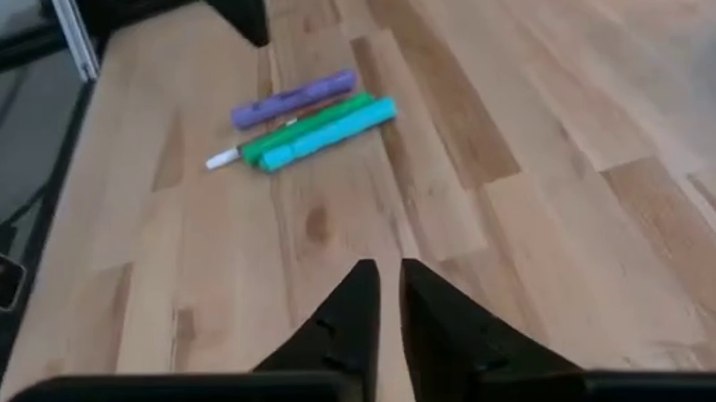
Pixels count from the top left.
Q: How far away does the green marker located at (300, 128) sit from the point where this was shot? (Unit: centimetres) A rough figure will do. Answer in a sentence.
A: I'd estimate 38 cm.
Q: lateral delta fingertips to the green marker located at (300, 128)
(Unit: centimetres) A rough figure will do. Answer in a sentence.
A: I'd say 5 cm left.
